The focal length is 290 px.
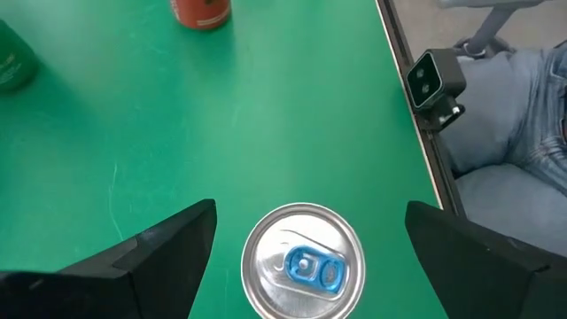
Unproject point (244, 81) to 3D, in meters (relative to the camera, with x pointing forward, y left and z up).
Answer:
(0.298, 0.044, 0.083)

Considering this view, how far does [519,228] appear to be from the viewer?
0.440 metres

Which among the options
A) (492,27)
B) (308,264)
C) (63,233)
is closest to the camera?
(308,264)

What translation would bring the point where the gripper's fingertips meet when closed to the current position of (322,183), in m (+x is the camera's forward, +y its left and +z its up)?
(0.159, -0.024, -0.001)

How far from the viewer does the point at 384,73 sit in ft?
1.033

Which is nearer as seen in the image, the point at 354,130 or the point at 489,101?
the point at 354,130

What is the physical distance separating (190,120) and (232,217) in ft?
0.341

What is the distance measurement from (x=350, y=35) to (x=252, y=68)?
0.121m

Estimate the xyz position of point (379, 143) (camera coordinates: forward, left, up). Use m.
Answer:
(0.286, -0.093, 0.018)

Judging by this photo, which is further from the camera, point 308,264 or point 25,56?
point 25,56

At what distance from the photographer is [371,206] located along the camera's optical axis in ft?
0.868

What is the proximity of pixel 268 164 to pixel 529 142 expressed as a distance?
0.464 meters

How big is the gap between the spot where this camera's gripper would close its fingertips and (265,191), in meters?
0.155

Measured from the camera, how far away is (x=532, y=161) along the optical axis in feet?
1.528

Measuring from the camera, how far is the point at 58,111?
0.895 ft

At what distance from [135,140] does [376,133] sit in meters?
0.234

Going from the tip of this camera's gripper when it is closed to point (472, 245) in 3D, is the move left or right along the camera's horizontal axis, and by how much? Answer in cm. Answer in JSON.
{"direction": "right", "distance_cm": 3.8}

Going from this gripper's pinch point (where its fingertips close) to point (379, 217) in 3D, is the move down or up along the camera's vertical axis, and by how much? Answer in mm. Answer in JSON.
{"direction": "down", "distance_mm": 32}

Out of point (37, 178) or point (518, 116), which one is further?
point (518, 116)

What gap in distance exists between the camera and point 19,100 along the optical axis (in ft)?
0.896

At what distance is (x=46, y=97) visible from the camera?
0.907ft

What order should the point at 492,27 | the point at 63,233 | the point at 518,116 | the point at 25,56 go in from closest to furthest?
the point at 63,233
the point at 25,56
the point at 518,116
the point at 492,27

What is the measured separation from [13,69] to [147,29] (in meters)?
0.127

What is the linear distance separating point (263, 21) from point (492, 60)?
463mm

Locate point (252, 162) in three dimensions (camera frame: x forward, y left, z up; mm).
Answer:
(270, 31, 0)

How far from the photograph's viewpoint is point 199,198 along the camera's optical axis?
0.838ft

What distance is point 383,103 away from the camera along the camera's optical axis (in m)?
0.302
